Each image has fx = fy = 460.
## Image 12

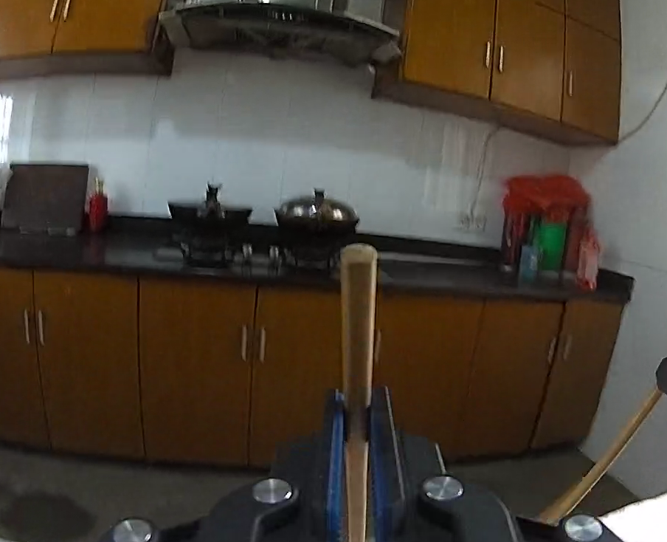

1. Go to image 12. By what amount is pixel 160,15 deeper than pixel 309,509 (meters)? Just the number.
1.25
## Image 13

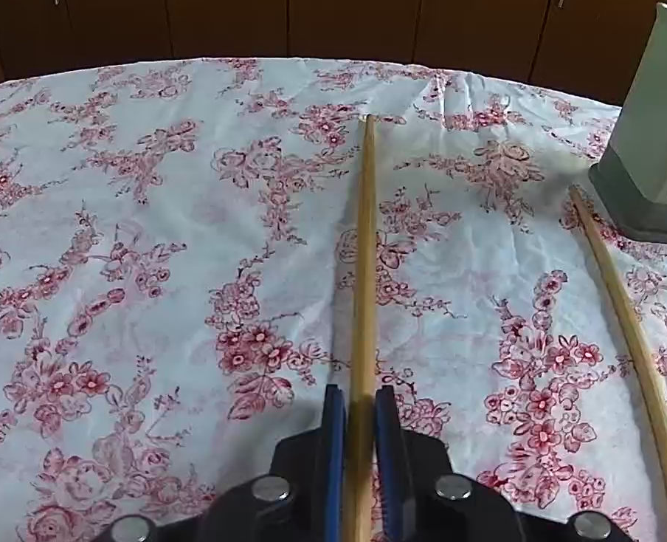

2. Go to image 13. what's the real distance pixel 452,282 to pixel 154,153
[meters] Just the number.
0.16
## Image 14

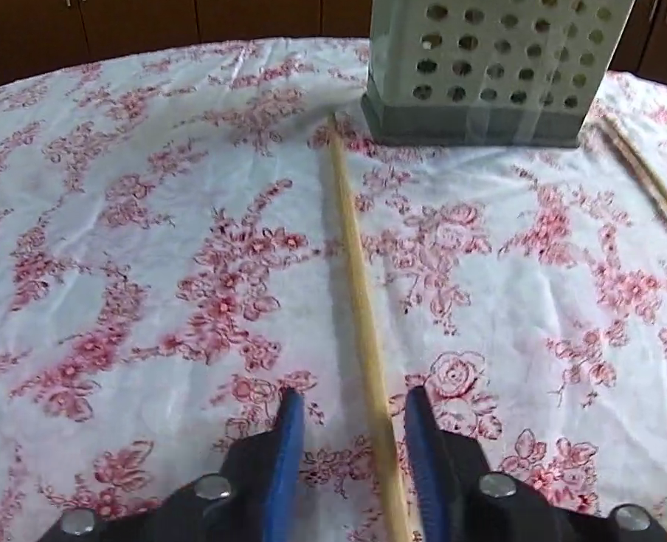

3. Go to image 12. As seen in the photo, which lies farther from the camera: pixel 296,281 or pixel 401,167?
pixel 401,167
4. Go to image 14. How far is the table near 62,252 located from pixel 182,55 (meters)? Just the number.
0.21
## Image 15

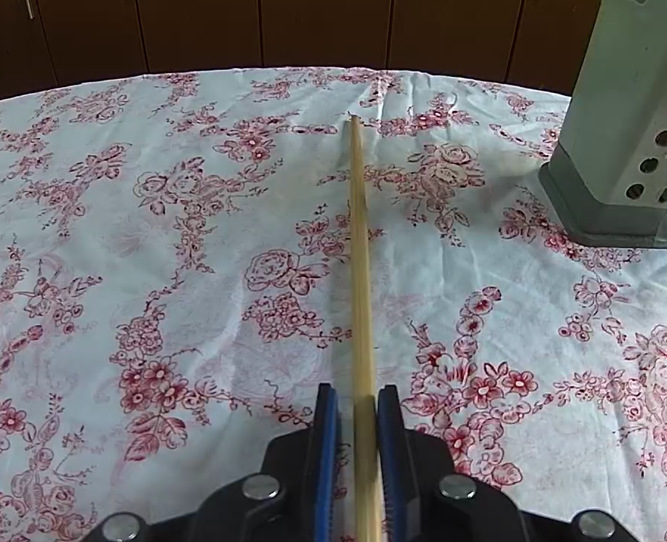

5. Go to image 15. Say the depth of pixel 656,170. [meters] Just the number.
0.15
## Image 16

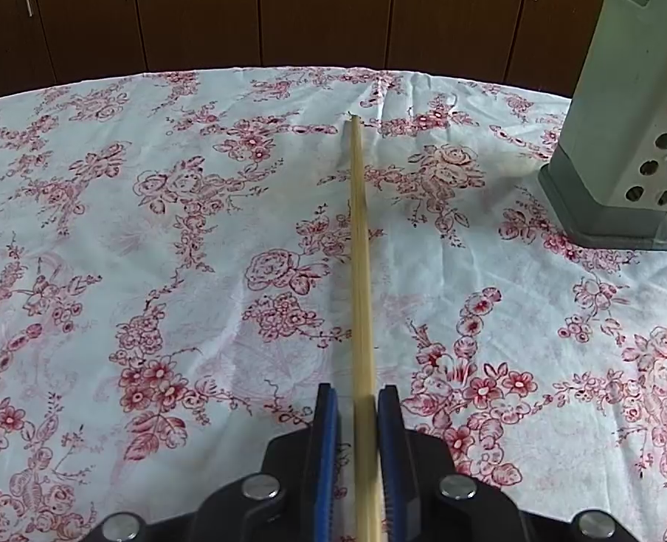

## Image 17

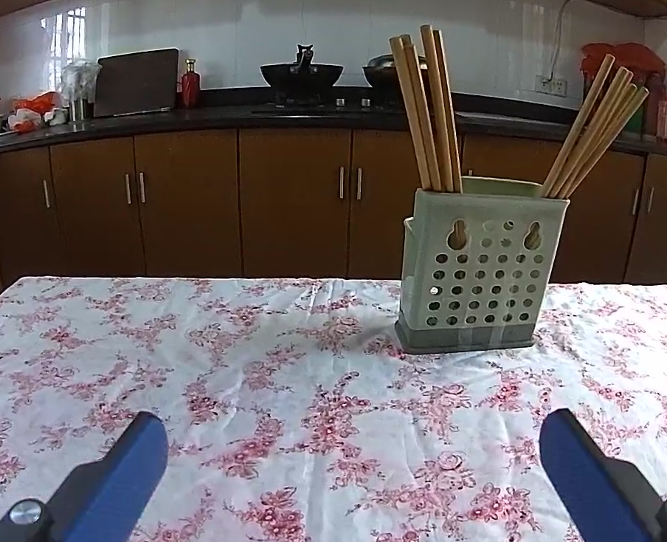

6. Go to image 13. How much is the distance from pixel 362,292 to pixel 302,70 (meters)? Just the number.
0.19
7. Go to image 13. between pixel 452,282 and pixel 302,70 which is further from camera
pixel 302,70
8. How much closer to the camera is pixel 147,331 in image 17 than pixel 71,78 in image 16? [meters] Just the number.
0.87
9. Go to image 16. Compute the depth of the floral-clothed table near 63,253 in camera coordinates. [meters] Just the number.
0.17
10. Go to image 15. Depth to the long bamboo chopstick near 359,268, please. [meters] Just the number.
0.16
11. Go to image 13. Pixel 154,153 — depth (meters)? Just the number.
0.21
